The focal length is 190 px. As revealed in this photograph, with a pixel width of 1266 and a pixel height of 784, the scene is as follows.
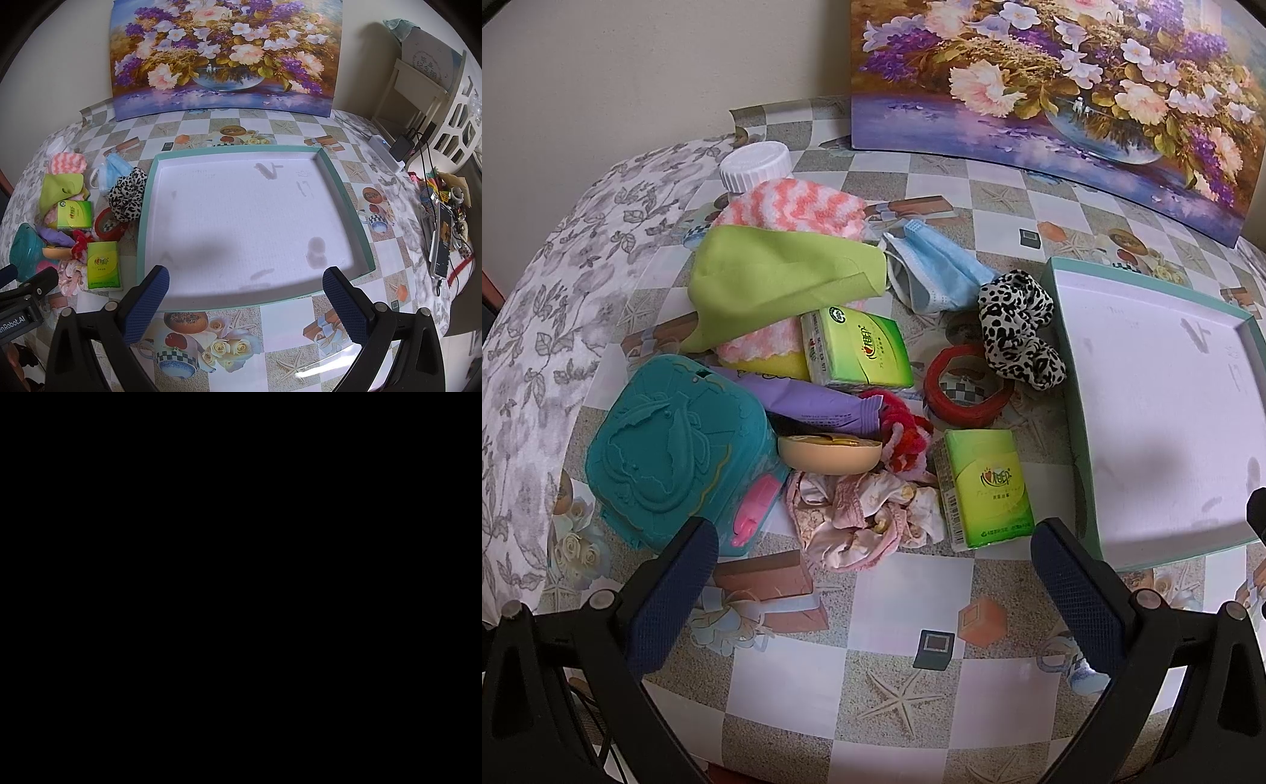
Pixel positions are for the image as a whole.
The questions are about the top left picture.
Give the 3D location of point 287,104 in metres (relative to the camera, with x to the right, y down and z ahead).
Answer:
(0.111, -0.275, 0.407)

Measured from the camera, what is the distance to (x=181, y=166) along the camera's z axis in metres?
0.292

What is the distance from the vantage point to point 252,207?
261 millimetres

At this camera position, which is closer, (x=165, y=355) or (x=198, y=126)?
(x=165, y=355)

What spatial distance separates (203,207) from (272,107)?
32.8cm

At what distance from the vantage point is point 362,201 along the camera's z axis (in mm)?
289

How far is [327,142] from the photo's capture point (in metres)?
0.365

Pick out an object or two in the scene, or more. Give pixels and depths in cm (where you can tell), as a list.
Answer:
- flower painting (223, 57): 31.4 cm
- bench (271, 356): 16.4 cm
- red ring (107, 225)
- leopard scrunchie (128, 194): 22.7 cm
- teal-edged tray (346, 200): 25.5 cm
- blue mask (113, 172): 25.6 cm

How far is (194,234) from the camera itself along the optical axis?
0.769 ft

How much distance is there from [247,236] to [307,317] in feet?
0.427

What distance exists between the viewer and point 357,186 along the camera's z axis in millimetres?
307

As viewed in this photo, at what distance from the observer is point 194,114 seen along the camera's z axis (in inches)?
15.16

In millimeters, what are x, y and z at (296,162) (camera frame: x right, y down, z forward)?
(93, -89, 317)

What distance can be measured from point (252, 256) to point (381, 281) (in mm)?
210

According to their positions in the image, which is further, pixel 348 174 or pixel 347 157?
pixel 347 157

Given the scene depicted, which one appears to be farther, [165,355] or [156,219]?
[156,219]

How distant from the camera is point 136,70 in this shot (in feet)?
0.969

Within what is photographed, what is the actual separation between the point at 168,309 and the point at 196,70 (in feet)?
1.537
